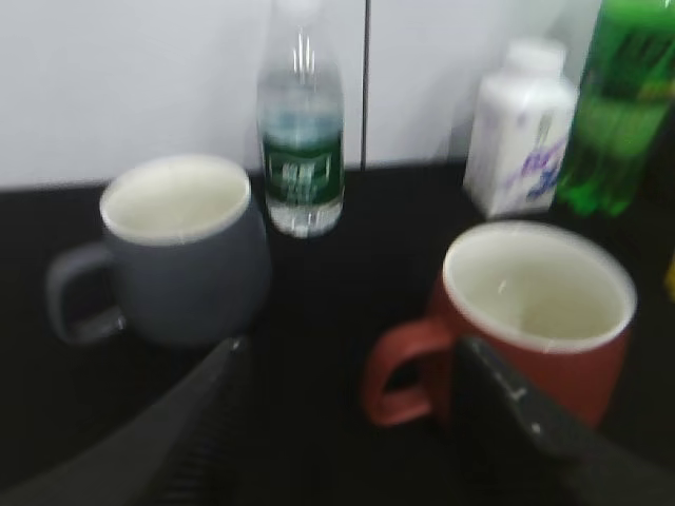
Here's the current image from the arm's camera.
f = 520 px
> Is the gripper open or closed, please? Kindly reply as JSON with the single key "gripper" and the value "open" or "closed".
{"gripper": "open"}
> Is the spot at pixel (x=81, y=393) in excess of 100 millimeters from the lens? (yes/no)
yes
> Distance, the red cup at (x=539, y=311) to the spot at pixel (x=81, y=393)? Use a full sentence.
The real-world distance between the red cup at (x=539, y=311) and the spot at pixel (x=81, y=393) is approximately 237 millimeters.
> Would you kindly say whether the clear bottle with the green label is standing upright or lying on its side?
The clear bottle is standing upright.
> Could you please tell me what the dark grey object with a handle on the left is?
A mug
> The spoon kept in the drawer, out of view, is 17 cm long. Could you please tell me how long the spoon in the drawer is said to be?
The spoon in the drawer is 17 cm long.
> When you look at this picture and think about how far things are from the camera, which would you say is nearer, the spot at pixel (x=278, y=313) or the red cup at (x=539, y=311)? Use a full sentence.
The nearer to the camera, of the spot at pixel (x=278, y=313) and the red cup at (x=539, y=311), is the red cup at (x=539, y=311).
